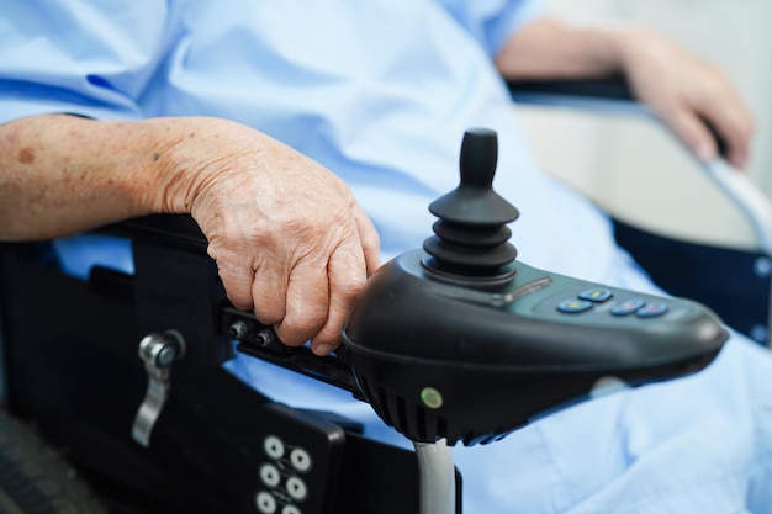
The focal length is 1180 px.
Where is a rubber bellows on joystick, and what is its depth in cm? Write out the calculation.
Pixel: (472, 220)
Endpoints: (466, 280), (481, 128)
Span in the image = √((481 - 466)² + (280 - 128)²) = 153 px
Physical span ≈ 6.9 cm
Distance = focal length · physical span / span in the image = 1180 · 6.9 / 153 = 53.2 cm
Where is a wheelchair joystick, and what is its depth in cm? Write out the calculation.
Pixel: (505, 326)
Endpoints: (349, 318), (723, 340)
Span in the image = √((723 - 349)² + (340 - 318)²) = 375 px
Physical span ≈ 16.6 cm
Distance = focal length · physical span / span in the image = 1180 · 16.6 / 375 = 52.2 cm
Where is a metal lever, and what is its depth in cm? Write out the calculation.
Pixel: (157, 379)
Endpoints: (141, 444), (168, 330)
Span in the image = √((168 - 141)² + (444 - 330)²) = 117 px
Physical span ≈ 6.4 cm
Distance = focal length · physical span / span in the image = 1180 · 6.4 / 117 = 64.5 cm
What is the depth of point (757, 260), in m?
0.906
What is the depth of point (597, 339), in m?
0.494
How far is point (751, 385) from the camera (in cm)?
78.6
